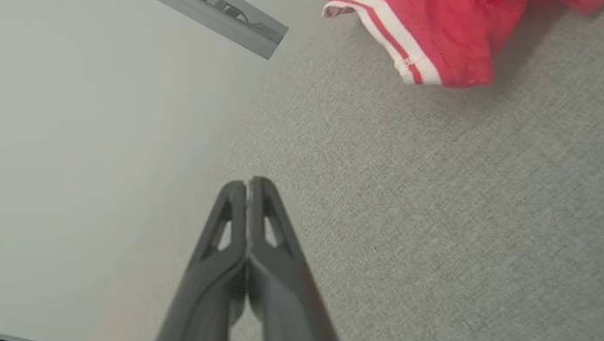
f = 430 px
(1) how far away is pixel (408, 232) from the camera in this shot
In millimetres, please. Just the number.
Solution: 231
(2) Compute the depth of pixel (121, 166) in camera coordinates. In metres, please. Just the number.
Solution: 0.847
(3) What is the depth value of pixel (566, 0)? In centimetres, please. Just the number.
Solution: 20.9
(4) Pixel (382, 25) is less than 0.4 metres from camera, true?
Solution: yes
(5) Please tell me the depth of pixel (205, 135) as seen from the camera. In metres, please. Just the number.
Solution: 0.846
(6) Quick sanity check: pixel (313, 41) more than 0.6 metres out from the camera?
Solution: no
